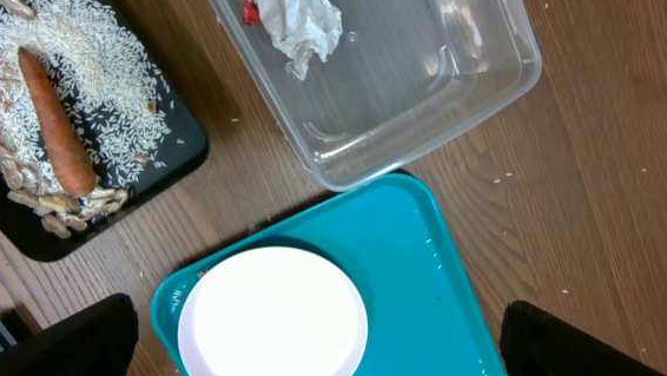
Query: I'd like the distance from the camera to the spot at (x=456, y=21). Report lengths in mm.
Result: The camera is 364 mm from the spot at (x=456, y=21).
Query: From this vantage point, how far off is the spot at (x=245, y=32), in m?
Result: I'd estimate 0.330 m.
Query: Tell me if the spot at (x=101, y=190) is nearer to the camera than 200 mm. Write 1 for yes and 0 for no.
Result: 0
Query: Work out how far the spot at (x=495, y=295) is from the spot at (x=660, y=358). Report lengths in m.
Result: They're about 0.252 m apart.
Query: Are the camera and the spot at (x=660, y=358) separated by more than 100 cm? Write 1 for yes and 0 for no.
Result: 0
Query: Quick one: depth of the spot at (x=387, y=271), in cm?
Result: 40.6 cm.
